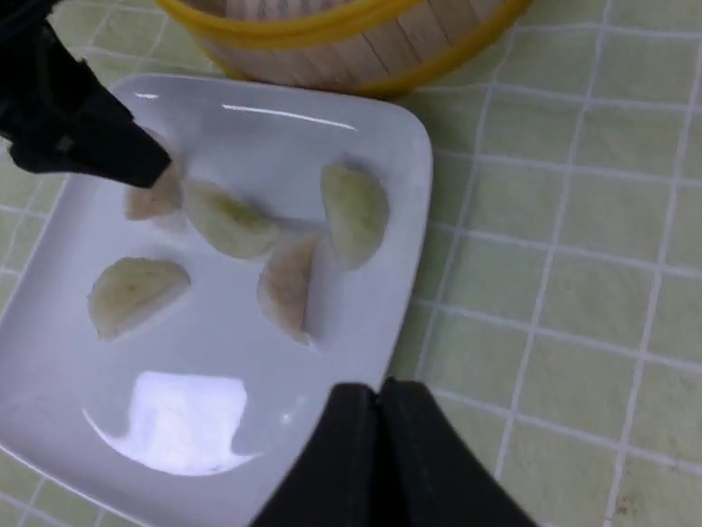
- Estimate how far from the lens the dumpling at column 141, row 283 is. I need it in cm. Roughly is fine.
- 45 cm
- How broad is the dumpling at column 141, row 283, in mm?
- 35 mm
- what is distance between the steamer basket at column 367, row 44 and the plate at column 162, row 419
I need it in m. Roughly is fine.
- 0.22 m
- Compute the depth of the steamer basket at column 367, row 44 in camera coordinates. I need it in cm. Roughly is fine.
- 41 cm
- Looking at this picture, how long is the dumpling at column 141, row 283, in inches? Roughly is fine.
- 2 in
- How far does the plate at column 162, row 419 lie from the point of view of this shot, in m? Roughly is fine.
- 0.43 m
